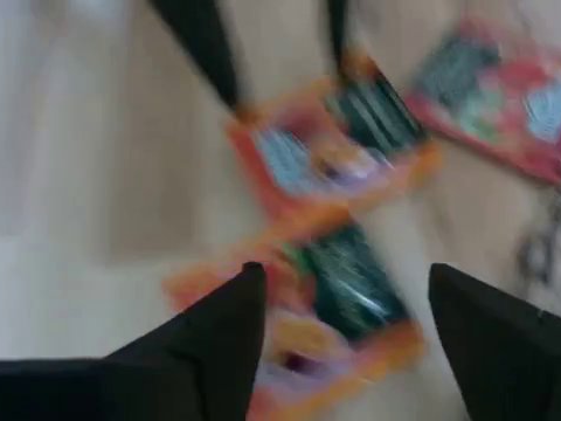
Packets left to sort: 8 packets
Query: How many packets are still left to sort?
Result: There are 8 packets left to sort.
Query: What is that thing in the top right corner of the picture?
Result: It looks like a flat, mostly red packet with dark green and pale patches, though it's blurry.
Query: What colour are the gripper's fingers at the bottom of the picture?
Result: The gripper's fingers are black.
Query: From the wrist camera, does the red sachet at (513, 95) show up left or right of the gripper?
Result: Right
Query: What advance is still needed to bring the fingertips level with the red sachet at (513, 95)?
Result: About 8.1cm
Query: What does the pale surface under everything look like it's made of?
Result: It looks like light-coloured wood.
